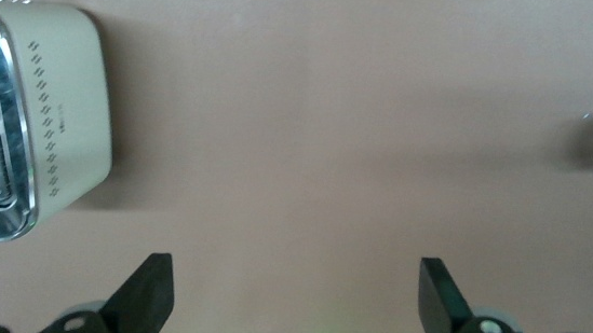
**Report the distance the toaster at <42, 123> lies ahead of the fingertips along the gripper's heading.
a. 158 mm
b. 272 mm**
b

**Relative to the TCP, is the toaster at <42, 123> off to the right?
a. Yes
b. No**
b

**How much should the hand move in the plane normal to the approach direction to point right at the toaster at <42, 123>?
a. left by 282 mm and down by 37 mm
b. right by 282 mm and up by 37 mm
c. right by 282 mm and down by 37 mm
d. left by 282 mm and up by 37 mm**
d

